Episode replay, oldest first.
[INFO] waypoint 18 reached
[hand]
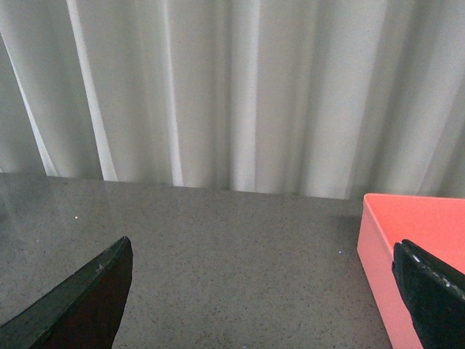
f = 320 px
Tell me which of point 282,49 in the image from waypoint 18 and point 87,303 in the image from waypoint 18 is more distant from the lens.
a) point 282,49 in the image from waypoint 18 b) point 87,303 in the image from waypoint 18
a

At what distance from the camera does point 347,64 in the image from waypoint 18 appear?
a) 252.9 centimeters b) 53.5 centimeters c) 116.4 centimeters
b

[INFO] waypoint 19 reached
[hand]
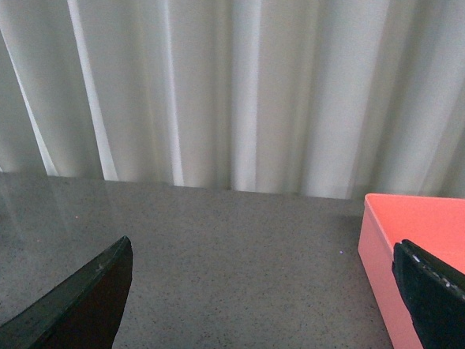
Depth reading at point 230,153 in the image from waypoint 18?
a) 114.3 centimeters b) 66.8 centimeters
b

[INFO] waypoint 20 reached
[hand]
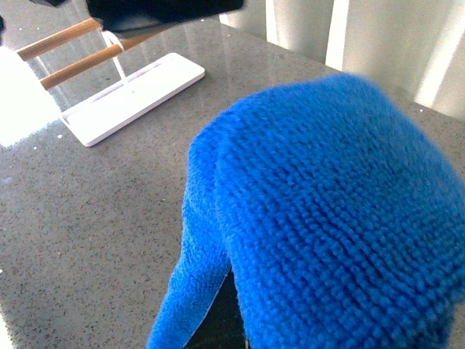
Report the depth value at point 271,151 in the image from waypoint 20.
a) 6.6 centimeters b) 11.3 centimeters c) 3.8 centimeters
a

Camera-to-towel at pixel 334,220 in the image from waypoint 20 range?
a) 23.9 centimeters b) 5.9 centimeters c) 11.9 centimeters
b

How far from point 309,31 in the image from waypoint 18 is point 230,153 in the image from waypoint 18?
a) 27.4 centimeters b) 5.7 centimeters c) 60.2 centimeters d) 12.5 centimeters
a

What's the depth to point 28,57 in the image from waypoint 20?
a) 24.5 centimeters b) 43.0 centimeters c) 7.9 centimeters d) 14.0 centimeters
b

